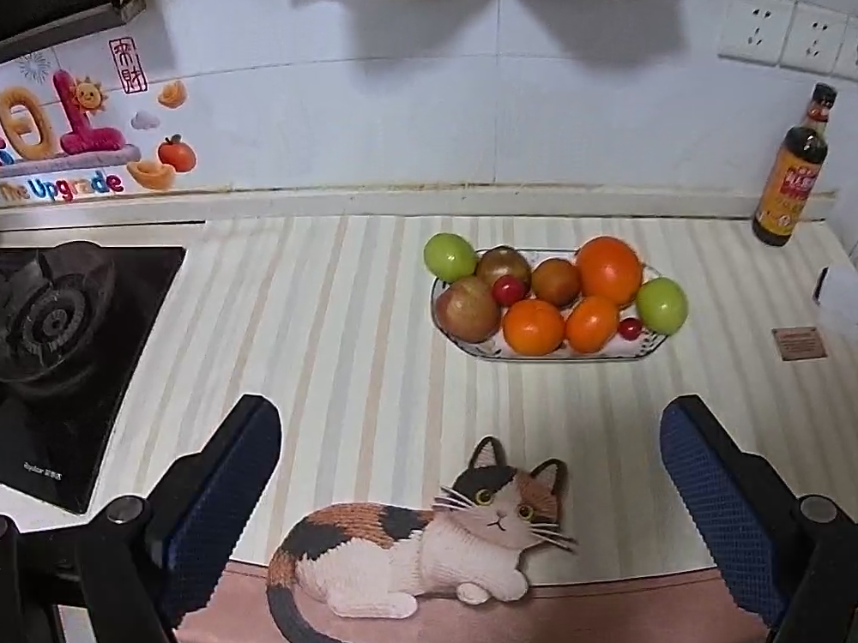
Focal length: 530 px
(1) Let's figure out how wide the reddish apple is.
A. 269 millimetres B. 30 millimetres C. 129 millimetres D. 62 millimetres
Solution: D. 62 millimetres
(2) Next: the cat-shaped mat or the oval patterned dish, which is closer to the camera?
A. the cat-shaped mat B. the oval patterned dish
Solution: A. the cat-shaped mat
(3) How far is the gas hob from me, looking through this camera?
A. 931 millimetres B. 1716 millimetres C. 274 millimetres D. 505 millimetres
Solution: D. 505 millimetres
